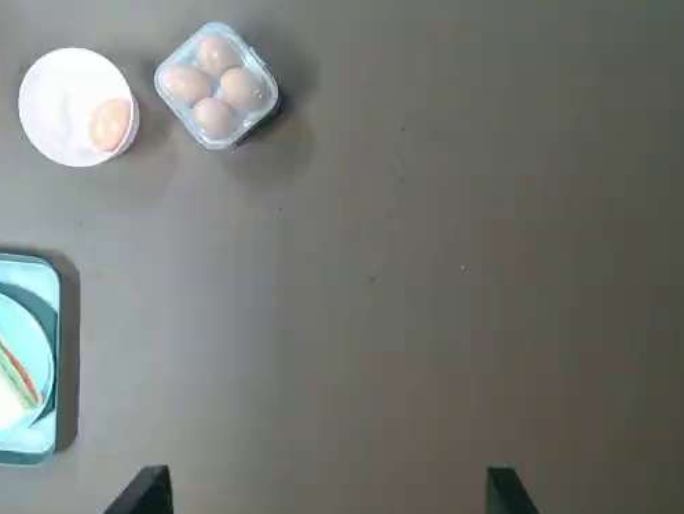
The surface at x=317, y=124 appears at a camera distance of 60.7 centimetres.
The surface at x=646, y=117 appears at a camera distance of 59.2 centimetres.
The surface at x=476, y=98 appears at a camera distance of 59.8 centimetres.
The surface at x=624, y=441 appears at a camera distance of 61.6 centimetres.
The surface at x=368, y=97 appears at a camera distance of 60.3 centimetres.
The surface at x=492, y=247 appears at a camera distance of 60.8 centimetres.
